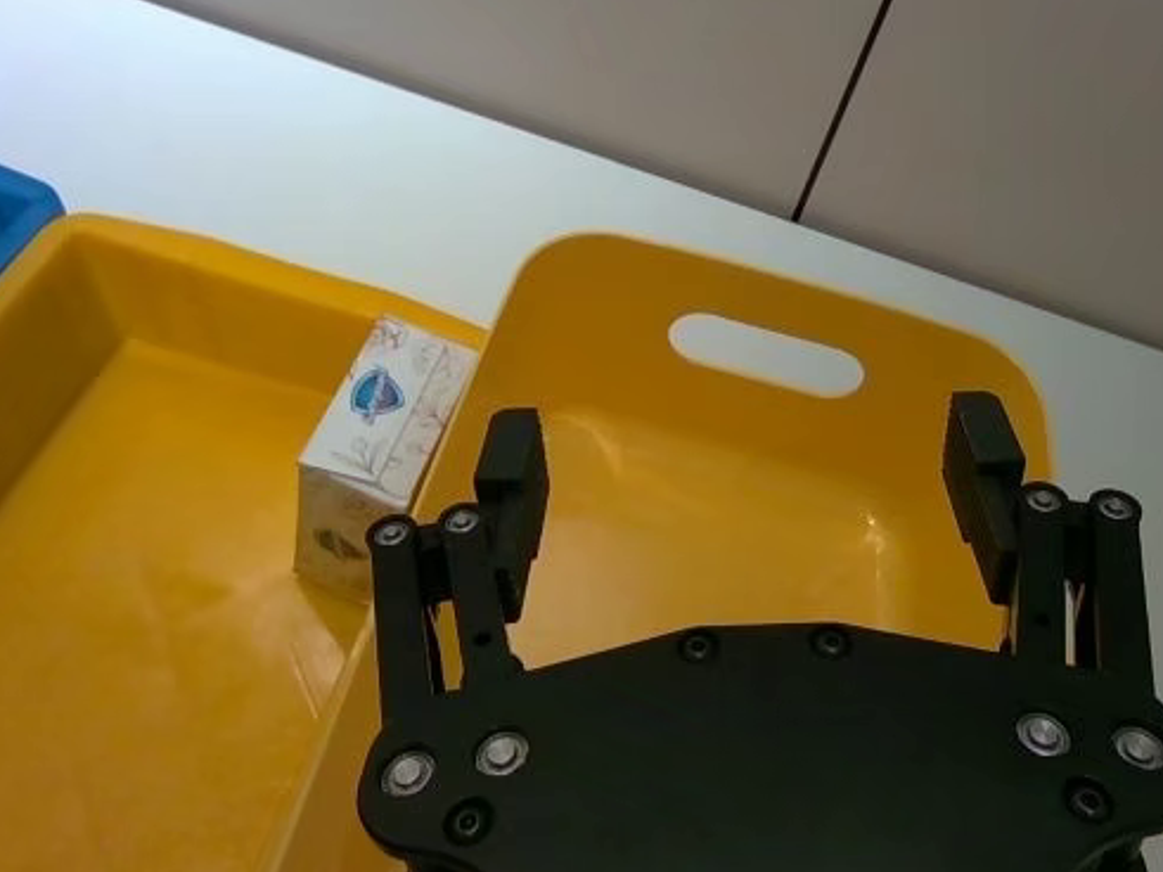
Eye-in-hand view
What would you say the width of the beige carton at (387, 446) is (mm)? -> That'd be about 34mm.
